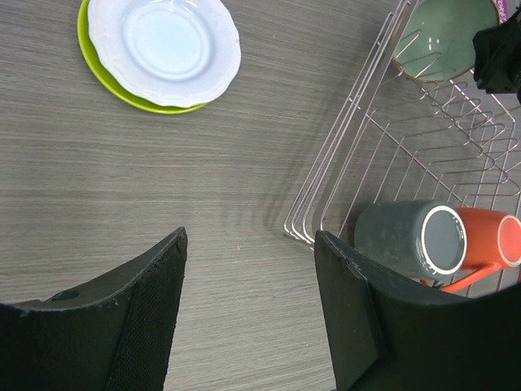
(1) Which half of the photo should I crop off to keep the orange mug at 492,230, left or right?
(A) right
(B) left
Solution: (B)
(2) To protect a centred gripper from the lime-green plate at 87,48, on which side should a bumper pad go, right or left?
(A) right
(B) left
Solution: (B)
